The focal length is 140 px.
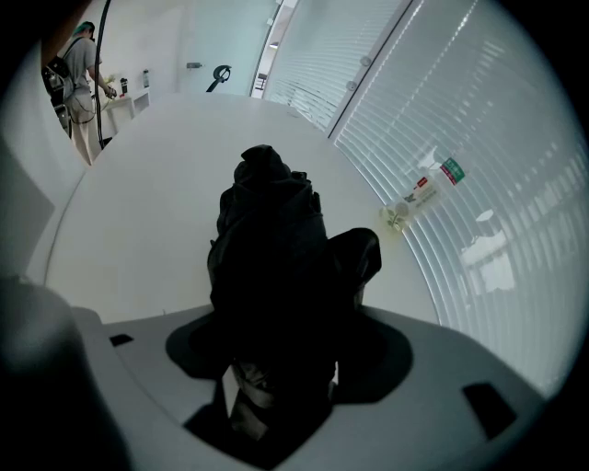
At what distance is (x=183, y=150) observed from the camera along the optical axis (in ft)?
0.65

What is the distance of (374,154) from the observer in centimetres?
32.4

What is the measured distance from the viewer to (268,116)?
39.1 cm

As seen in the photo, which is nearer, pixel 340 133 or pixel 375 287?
pixel 375 287

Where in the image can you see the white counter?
(138, 212)

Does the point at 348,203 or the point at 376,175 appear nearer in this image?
the point at 348,203

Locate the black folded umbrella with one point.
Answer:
[268,230]

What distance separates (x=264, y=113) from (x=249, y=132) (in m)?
0.20

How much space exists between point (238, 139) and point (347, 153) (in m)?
0.33

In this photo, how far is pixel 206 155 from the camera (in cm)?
20.9

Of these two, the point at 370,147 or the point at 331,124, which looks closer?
the point at 370,147

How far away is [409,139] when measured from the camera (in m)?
0.23

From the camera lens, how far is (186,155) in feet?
0.64

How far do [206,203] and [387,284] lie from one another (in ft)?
0.99

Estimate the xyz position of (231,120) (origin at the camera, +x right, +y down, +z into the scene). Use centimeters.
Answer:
(-17.6, -31.5, 30.3)

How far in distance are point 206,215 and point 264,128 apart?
32.6cm

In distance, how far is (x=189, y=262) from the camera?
125 millimetres

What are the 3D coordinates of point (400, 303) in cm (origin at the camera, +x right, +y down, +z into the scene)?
(18.0, 11.7, 18.7)

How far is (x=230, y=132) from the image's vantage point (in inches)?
10.73
